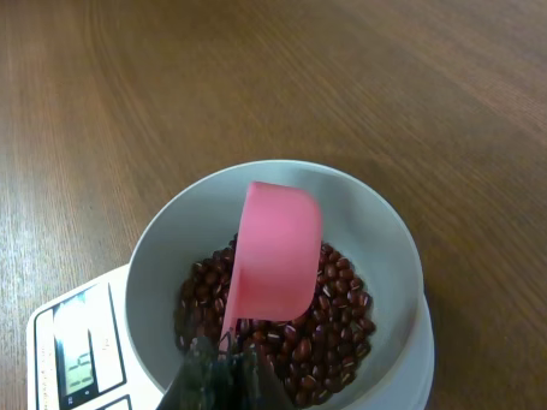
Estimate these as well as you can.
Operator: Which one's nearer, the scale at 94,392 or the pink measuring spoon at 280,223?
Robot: The nearer one is the pink measuring spoon.
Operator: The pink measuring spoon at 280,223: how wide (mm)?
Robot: That'd be about 25 mm.
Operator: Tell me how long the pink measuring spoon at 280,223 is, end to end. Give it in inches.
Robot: It's 1.6 in long.
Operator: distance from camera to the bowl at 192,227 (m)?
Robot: Approximately 0.198 m.
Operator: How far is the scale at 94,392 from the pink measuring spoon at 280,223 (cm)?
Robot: It's about 15.7 cm.
